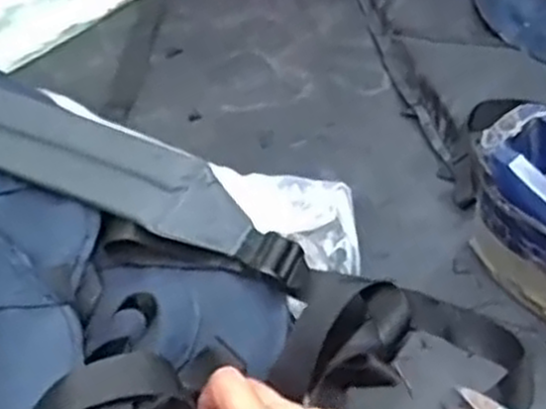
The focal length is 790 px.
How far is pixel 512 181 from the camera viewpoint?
1.529 feet

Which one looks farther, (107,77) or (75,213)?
(107,77)

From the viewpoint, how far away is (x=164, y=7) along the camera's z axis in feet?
2.631

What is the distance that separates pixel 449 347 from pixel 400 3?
1.167 ft

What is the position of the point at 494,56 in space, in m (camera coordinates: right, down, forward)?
(0.183, -0.122, 0.633)

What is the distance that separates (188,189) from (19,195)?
0.327 feet

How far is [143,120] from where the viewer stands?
2.319 ft

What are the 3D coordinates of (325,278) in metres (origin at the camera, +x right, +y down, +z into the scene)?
(0.037, 0.050, 0.531)

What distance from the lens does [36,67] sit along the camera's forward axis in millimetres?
769

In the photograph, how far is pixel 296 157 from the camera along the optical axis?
2.114 ft

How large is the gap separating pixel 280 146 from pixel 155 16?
0.219 m

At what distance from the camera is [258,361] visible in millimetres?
498

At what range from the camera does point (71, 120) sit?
548 millimetres

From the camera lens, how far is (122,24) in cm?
79.2

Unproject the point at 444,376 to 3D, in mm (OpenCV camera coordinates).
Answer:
(112, 113, 502)

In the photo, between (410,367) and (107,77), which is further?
(107,77)

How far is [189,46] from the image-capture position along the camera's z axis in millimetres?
762

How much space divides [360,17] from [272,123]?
5.86 inches

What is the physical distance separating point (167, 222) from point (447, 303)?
194mm

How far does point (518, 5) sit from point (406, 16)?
0.110 m
